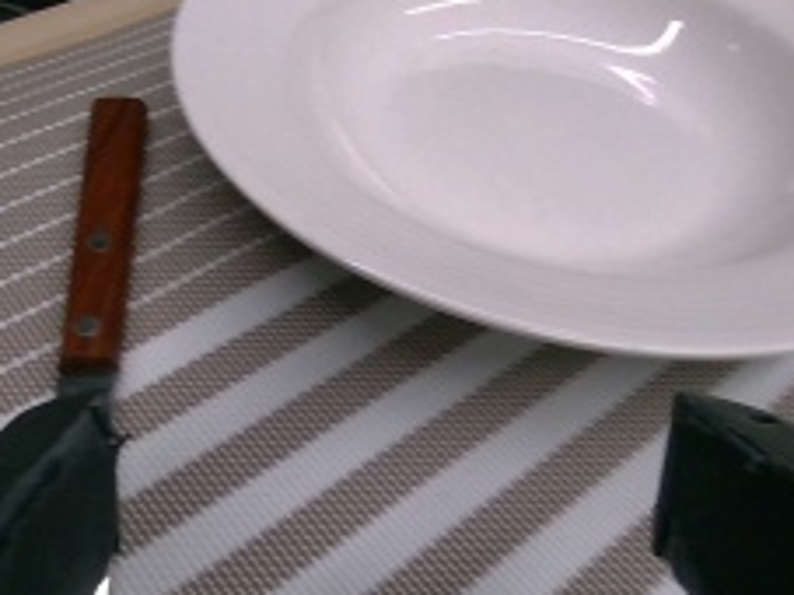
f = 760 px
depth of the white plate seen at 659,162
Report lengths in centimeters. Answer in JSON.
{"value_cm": 22.1}
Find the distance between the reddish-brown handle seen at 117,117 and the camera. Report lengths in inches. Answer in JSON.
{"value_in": 8.4}
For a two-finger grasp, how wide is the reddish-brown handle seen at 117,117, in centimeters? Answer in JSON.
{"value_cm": 1.4}
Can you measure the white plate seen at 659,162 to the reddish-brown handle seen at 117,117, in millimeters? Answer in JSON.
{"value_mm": 157}
